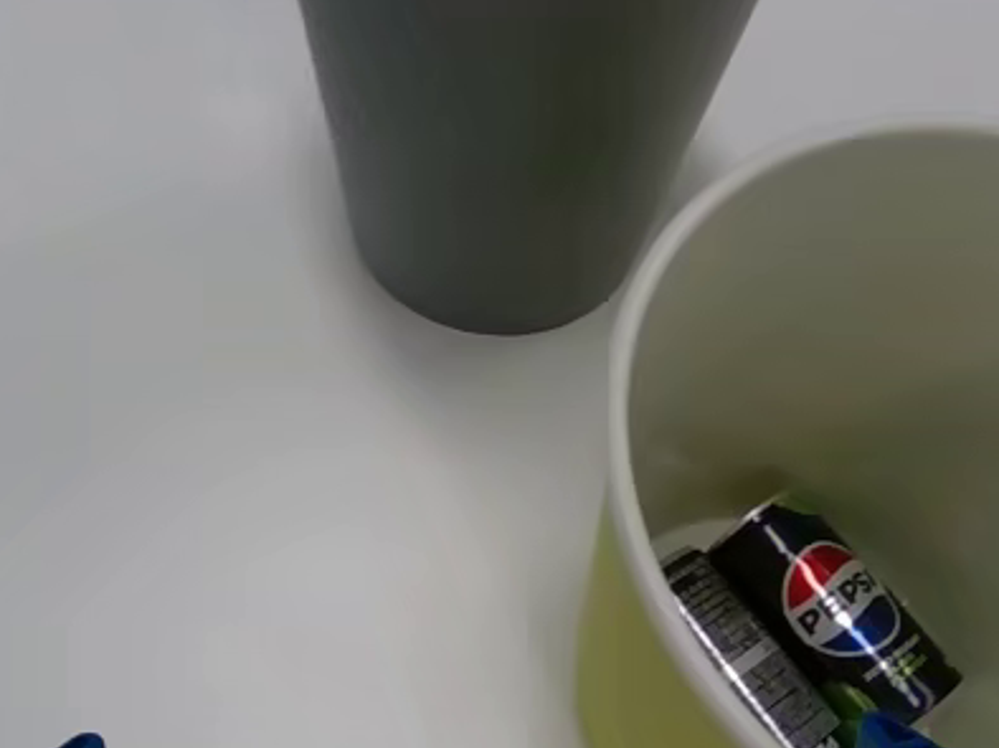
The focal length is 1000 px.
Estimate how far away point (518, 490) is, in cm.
46.7
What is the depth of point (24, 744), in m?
0.40
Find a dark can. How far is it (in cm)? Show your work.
Position in the image: (797, 574)
Endpoints: (750, 515), (919, 718)
Size in pixels = √((919 - 750)² + (718 - 515)²) = 264 px
Physical size ≈ 10.2 cm
Distance = focal length · physical size / size in pixels = 1000 · 10.2 / 264 = 38.6 cm
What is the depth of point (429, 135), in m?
0.37
